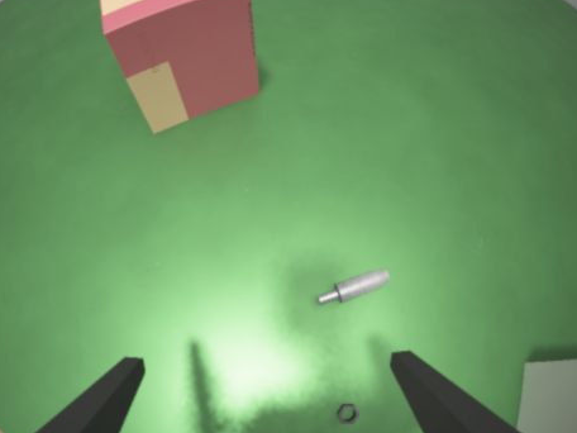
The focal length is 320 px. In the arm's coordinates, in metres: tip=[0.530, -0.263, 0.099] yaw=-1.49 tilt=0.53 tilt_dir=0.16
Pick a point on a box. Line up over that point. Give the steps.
Box: at (182, 36)
Spot straight below the gripper: (271, 361)
Offset right in the picture ≈ -0.041 m
Offset up in the picture ≈ 0.156 m
Picture right, in the arm's axes = (cos(yaw), sin(yaw)) = (cos(-1.49), sin(-1.49)) = (0.081, -0.997)
Picture up, in the arm's axes = (-sin(yaw), cos(yaw)) = (0.997, 0.081)
Move = offset right × picture right + offset up × picture up = -0.041 × (0.081, -0.997) + 0.156 × (0.997, 0.081) = (0.152, 0.054) m
Goal = tip + move = (0.530, -0.263) + (0.152, 0.054) = (0.682, -0.209) m
Length of the move = √(0.152² + 0.054²) = 0.161 m
Lined up already (within 0.02 m)? 0.161 ≥ 0.02, so no
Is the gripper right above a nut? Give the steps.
Nut: at (351, 419)
Spot straight below the gripper: (271, 361)
Offset right in the picture ≈ 0.040 m
Offset up in the picture ≈ -0.032 m
Picture right, in the arm's axes = (cos(yaw), sin(yaw)) = (cos(-1.49), sin(-1.49)) = (0.081, -0.997)
Picture up, in the arm's axes = (-sin(yaw), cos(yaw)) = (0.997, 0.081)
Move = offset right × picture right + offset up × picture up = 0.040 × (0.081, -0.997) + (-0.032) × (0.997, 0.081) = (-0.029, -0.042) m
Goal = tip + move = (0.530, -0.263) + (-0.029, -0.042) = (0.501, -0.305) m
Length of the move = √((-0.029)² + (-0.042)²) = 0.051 m
Lined up (within 0.02 m)? 0.051 ≥ 0.02, so no
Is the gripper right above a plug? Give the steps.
Plug: at (354, 286)
Spot straight below the gripper: (271, 361)
Offset right in the picture ≈ 0.043 m
Offset up in the picture ≈ 0.035 m
Picture right, in the arm's axes = (cos(yaw), sin(yaw)) = (cos(-1.49), sin(-1.49)) = (0.081, -0.997)
Picture up, in the arm's axes = (-sin(yaw), cos(yaw)) = (0.997, 0.081)
Move = offset right × picture right + offset up × picture up = 0.043 × (0.081, -0.997) + 0.035 × (0.997, 0.081) = (0.038, -0.040) m
Goal = tip + move = (0.530, -0.263) + (0.038, -0.040) = (0.568, -0.303) m
Length of the move = √(0.038² + (-0.040)²) = 0.055 m
Lined up (within 0.02 m)? 0.055 ≥ 0.02, so no
